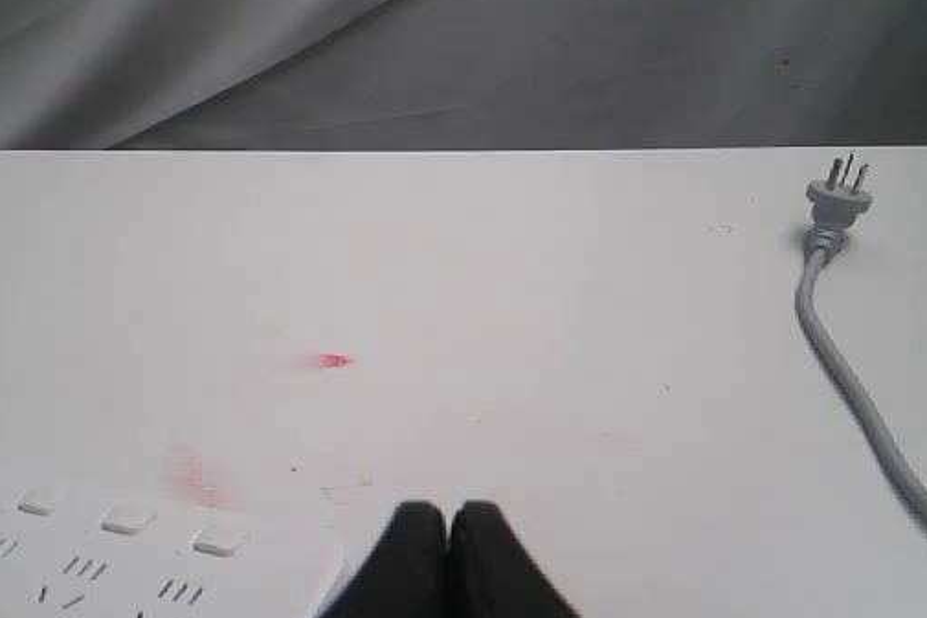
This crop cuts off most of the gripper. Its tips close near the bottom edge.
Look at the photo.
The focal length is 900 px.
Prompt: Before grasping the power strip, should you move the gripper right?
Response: No

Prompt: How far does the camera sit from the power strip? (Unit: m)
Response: 0.321 m

